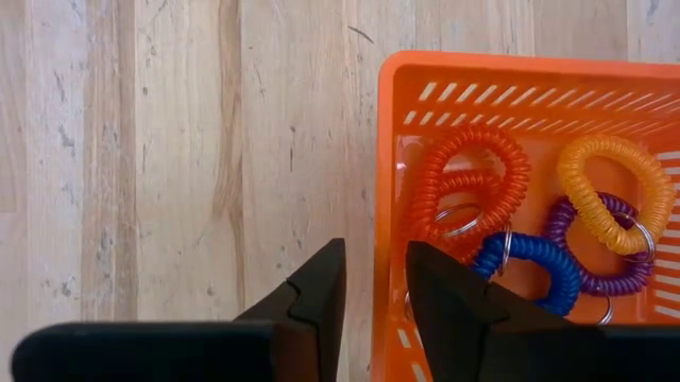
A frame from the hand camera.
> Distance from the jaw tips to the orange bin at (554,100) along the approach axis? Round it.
0.03 metres
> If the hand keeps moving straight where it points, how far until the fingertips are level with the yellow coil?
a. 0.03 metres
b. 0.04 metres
a. 0.03 metres
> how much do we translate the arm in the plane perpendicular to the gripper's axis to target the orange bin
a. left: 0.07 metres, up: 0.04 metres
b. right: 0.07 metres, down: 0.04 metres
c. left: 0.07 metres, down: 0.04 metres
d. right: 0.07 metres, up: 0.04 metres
d. right: 0.07 metres, up: 0.04 metres
